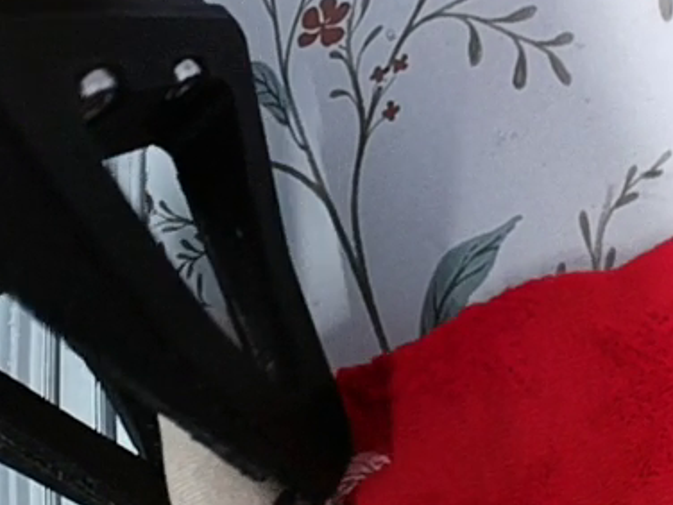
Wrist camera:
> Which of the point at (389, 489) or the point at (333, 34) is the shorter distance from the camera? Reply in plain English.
The point at (389, 489) is nearer the lens.
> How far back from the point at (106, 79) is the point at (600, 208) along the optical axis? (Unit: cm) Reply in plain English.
Roughly 2.5 cm farther from the camera.
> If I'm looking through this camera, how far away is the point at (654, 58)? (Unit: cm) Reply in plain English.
That's 9.2 cm.
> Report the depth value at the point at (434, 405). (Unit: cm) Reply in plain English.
9.4 cm from the camera.
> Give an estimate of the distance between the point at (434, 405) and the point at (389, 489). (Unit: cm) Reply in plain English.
It's about 1.5 cm.
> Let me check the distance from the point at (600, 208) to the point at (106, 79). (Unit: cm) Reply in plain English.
7.5 cm
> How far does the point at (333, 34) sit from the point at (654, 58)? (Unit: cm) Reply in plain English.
roughly 7.3 cm
